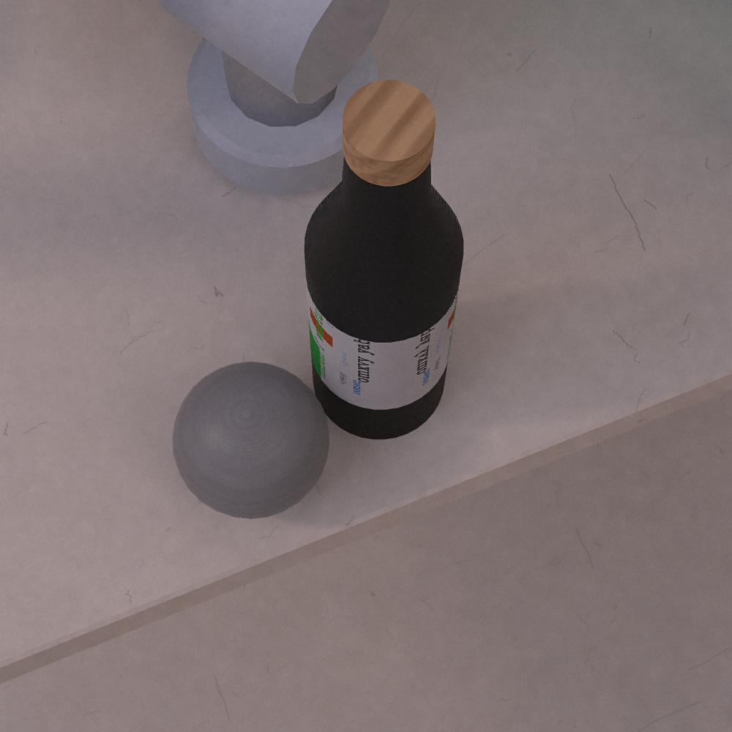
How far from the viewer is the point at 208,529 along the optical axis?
2.325 feet

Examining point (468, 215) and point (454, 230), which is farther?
point (468, 215)

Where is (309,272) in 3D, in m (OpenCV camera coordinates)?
(-0.021, -0.035, 0.604)

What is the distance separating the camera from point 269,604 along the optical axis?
147.4cm

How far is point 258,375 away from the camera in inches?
26.39

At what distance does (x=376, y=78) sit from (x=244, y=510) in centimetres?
21.8

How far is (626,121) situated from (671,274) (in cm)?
8.3

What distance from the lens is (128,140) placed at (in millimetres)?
779

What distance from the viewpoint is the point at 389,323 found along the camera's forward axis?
0.600 m

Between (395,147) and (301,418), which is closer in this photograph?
(395,147)

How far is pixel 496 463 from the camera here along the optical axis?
0.721 m

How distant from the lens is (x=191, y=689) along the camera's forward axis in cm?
144.6

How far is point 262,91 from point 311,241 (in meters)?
0.142

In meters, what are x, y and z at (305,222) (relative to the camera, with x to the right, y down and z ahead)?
(-0.028, -0.068, 0.763)

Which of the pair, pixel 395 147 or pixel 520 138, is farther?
pixel 520 138

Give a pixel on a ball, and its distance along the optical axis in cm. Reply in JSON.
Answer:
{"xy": [250, 440], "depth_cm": 65.5}

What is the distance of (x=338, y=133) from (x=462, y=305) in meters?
0.097

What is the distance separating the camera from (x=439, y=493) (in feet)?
2.368
